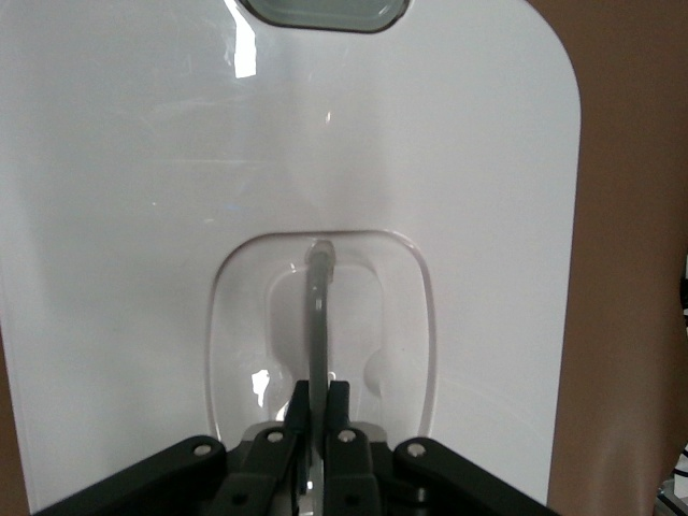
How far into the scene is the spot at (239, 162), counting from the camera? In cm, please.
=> 29.7 centimeters
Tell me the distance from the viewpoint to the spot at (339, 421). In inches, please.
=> 5.1 inches
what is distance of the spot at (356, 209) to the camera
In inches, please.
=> 12.9 inches
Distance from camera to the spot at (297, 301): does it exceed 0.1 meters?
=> yes
